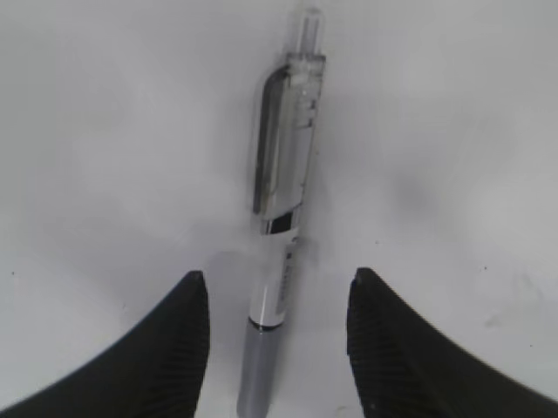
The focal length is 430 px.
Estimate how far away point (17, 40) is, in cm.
11.6
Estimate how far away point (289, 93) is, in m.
0.115
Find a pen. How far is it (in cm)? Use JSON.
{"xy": [293, 86], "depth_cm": 11.5}
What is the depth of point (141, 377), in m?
0.070
